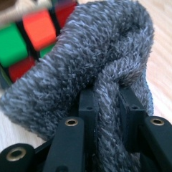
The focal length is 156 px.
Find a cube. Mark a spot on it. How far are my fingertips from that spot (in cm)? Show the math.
Where the fingertips would meet: pixel (103, 97), depth ≈ 11.2 cm
Cube: pixel (20, 39), depth ≈ 10.4 cm
Ahead = object depth - fingertip depth = 10.4 - 11.2 = -0.8 cm
Right of the fingertips ≈ -5.6 cm
Down from the fingertips ≈ -4.0 cm
Total distance = √(ahead² + right² + down²) = √((-0.8)² + (-5.6)² + (-4.0)²) = 6.9 cm
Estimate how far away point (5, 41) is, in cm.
10.0
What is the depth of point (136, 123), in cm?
7.5
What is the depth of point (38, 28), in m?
0.108
